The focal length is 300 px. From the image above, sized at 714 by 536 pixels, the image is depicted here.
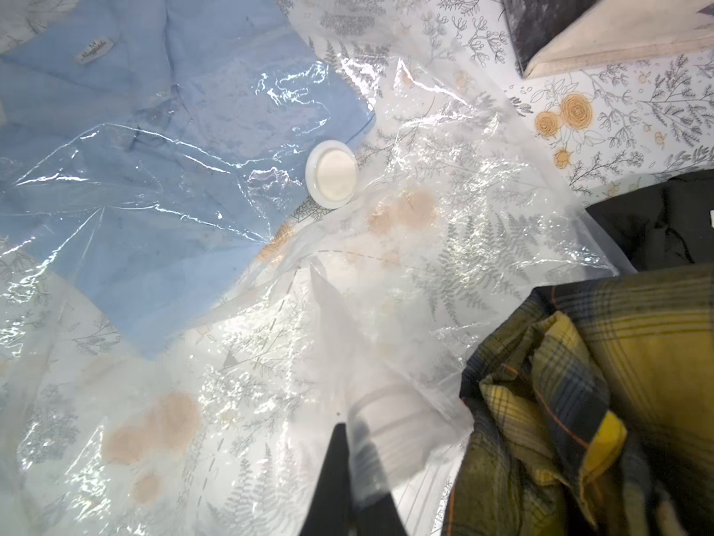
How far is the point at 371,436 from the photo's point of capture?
9.48 inches

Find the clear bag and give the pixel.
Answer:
[423,222]

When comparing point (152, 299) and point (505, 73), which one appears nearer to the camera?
point (152, 299)

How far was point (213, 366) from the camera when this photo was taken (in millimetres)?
269

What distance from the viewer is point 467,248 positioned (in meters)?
0.316

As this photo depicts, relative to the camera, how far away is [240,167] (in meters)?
0.282

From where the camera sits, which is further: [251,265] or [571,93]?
[571,93]

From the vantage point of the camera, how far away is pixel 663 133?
0.364 m

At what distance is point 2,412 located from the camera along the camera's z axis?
239 millimetres

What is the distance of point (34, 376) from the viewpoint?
244mm

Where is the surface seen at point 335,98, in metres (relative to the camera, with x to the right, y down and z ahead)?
(-0.022, -0.160, 0.301)

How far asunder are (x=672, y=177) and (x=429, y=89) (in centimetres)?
29.4

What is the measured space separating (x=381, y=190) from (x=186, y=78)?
0.211m

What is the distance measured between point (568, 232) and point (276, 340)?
0.327m

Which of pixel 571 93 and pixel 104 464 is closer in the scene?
pixel 104 464

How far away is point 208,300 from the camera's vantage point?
271 mm

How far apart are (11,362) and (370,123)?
37.8 centimetres

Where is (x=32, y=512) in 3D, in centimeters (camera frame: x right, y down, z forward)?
(-27.0, 19.0, 23.9)
